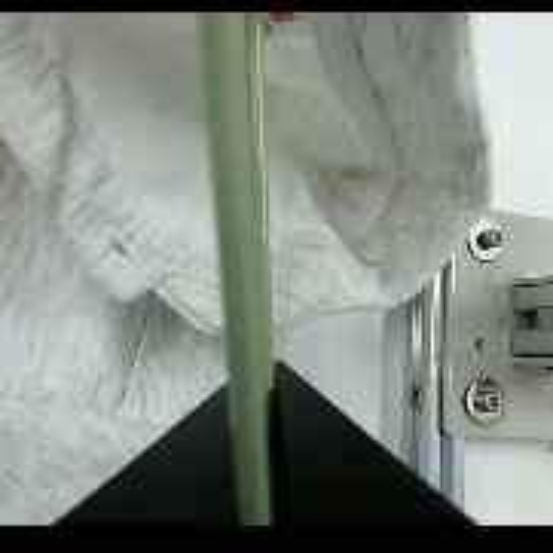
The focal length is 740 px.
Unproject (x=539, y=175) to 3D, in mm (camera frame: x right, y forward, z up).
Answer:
(119, 337, 46)

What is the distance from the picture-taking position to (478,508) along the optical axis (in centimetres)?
30.9

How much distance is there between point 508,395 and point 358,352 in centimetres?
6.7

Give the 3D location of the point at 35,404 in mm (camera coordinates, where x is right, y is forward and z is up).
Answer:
(-67, 201, -36)

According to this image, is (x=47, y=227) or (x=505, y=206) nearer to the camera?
(x=47, y=227)

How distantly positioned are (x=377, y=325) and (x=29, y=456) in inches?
5.83

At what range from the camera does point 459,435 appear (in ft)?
0.963

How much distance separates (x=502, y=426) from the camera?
302mm

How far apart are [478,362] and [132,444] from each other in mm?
148

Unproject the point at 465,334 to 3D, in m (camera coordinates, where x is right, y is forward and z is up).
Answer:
(0.076, 0.298, -0.023)

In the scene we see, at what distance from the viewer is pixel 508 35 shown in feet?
1.104

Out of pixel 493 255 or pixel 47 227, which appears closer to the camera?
pixel 47 227

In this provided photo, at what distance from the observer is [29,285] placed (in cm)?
21.1

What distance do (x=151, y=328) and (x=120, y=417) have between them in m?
0.029

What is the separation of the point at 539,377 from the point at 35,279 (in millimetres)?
211

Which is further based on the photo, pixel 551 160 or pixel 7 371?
pixel 551 160

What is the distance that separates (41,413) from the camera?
8.01 inches

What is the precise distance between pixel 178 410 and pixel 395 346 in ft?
0.343

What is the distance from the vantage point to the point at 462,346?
0.297 metres

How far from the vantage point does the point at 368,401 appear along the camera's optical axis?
0.291 metres

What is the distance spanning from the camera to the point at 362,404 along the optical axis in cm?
28.9
